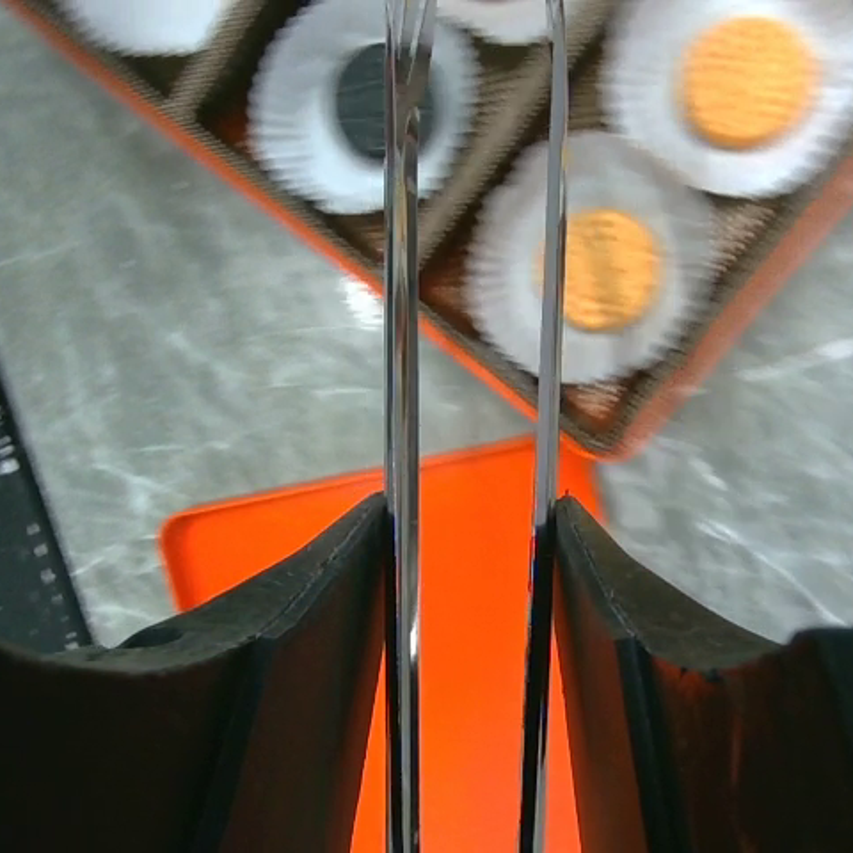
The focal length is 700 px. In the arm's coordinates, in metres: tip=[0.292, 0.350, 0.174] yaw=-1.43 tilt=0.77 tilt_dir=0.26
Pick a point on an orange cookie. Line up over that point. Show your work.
Orange cookie: at (752, 66)
Spot straight below the gripper: (528, 426)
Offset right in the picture ≈ 0.086 m
Offset up in the picture ≈ 0.140 m
Picture right, in the arm's axes = (cos(yaw), sin(yaw)) = (cos(-1.43), sin(-1.43)) = (0.140, -0.990)
Picture up, in the arm's axes = (-sin(yaw), cos(yaw)) = (0.990, 0.140)
Move = offset right * picture right + offset up * picture up = 0.086 * (0.140, -0.990) + 0.140 * (0.990, 0.140) = (0.151, -0.066) m
Goal = tip + move = (0.292, 0.350) + (0.151, -0.066) = (0.443, 0.284) m
Distance to move = sqrt(0.151^2 + (-0.066)^2) = 0.165 m
Lined up before moving (within 0.02 m)? 0.165 >= 0.02, so no
